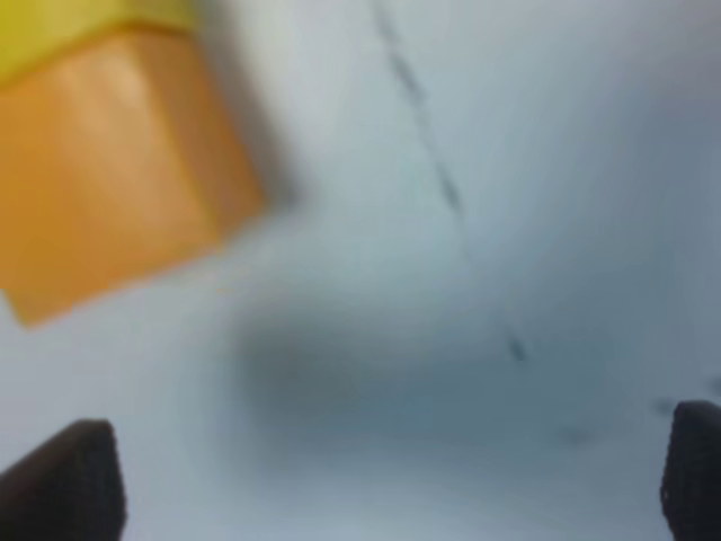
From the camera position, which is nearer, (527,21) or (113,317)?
(527,21)

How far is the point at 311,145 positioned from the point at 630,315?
0.260 feet

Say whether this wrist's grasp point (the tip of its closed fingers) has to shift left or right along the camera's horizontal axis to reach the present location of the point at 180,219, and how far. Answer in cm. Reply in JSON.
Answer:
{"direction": "left", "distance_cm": 3.7}

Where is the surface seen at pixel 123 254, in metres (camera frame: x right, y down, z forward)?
(-0.046, -0.003, 0.132)

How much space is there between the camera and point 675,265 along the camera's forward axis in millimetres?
149

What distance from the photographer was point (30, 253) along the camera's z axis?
0.134 meters

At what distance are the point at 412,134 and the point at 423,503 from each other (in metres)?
0.090

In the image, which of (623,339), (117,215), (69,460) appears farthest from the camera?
(623,339)

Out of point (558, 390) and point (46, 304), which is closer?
point (46, 304)

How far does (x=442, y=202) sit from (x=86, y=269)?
7.4cm

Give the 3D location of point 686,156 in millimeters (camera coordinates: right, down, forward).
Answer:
(66, -24, 142)

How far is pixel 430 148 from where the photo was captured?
14.5cm

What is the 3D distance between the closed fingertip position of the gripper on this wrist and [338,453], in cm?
5.0

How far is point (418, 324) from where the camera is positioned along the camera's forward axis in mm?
156

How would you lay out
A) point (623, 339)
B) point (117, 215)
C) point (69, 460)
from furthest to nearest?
point (623, 339)
point (117, 215)
point (69, 460)

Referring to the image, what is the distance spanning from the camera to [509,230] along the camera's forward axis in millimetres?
149

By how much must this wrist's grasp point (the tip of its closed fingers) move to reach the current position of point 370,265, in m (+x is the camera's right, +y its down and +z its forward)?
(-0.001, -0.031, 0.033)

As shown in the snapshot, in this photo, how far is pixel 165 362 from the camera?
162mm

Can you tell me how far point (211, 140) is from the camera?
0.445 feet

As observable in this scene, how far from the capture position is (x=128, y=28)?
0.121 m

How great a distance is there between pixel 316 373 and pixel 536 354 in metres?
0.051

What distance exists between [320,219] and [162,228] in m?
0.035

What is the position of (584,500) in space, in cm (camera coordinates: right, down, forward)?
(5.3, 5.5, 16.7)

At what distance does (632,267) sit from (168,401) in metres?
0.111

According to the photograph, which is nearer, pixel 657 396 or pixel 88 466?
pixel 88 466

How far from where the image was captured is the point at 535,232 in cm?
14.9

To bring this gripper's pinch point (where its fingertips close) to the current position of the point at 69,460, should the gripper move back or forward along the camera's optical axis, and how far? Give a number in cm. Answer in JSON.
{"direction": "back", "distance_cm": 1.9}
